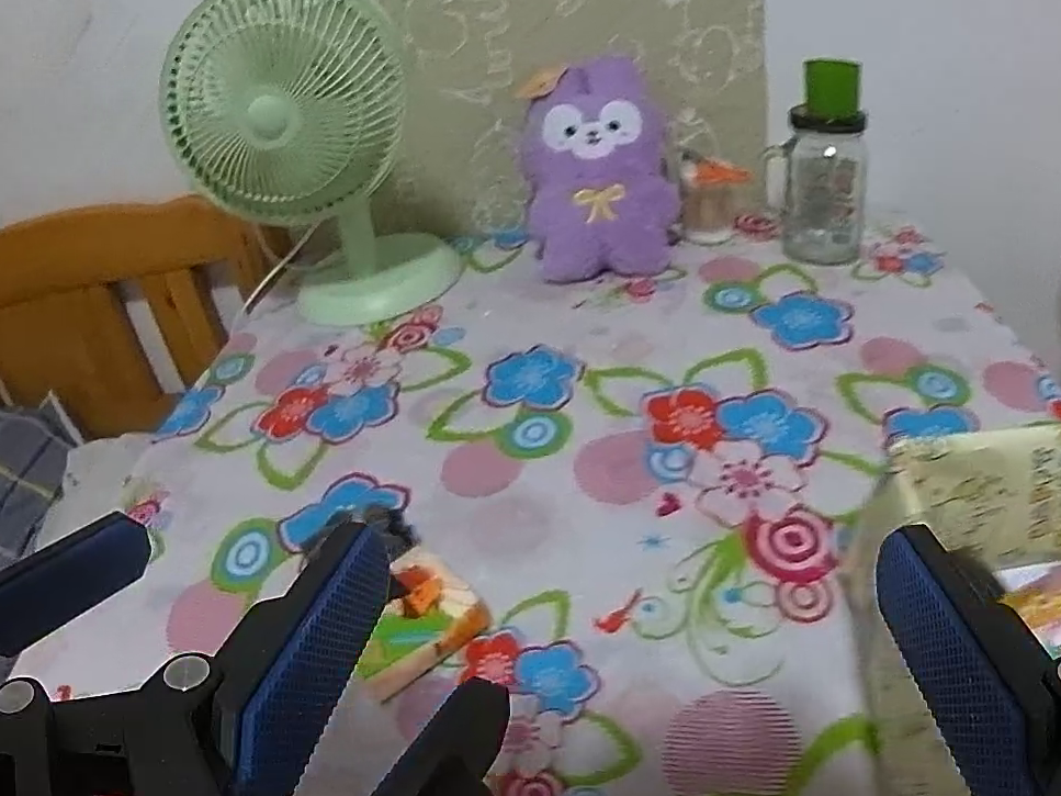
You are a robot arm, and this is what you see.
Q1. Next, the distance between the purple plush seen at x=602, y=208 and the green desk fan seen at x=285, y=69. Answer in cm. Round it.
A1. My estimate is 30 cm.

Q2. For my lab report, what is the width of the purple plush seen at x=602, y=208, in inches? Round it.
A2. 5 in or so.

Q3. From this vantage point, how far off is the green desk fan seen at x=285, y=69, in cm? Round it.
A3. Close to 43 cm.

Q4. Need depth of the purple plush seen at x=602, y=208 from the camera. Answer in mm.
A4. About 601 mm.

